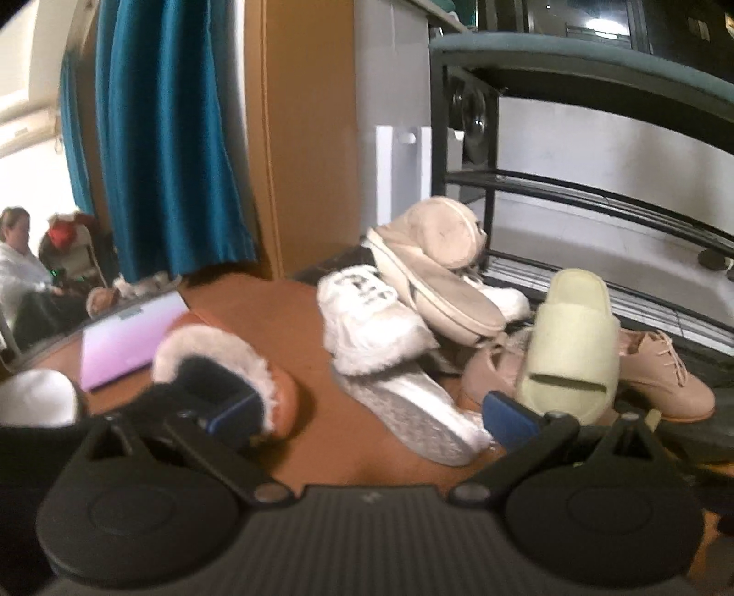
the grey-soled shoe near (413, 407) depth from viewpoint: 12.7 in
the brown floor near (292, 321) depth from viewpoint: 24.1 in
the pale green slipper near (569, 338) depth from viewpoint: 11.2 in
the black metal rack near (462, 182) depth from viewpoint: 18.4 in
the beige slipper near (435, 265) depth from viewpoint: 16.2 in
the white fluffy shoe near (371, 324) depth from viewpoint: 13.5 in
